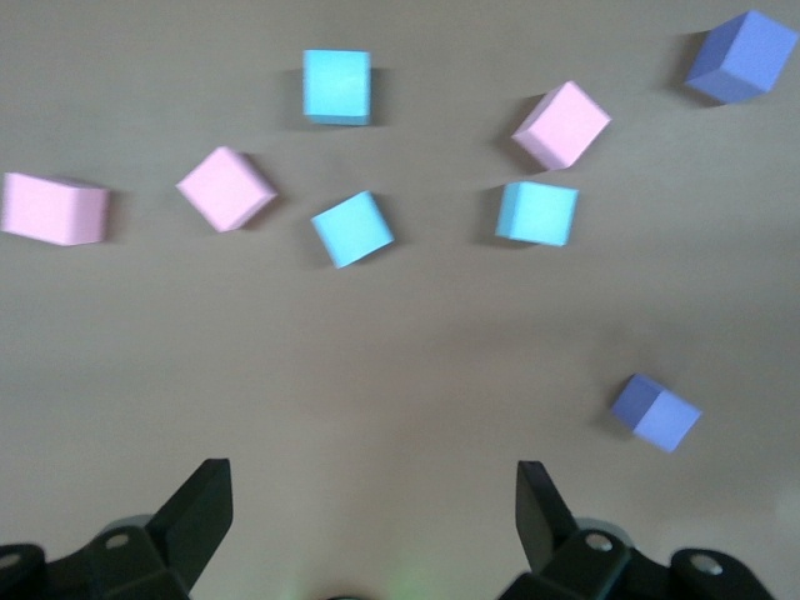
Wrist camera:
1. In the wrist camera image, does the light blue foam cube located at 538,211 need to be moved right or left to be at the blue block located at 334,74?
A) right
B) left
B) left
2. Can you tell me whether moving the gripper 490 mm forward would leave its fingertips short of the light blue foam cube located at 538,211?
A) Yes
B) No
B) No
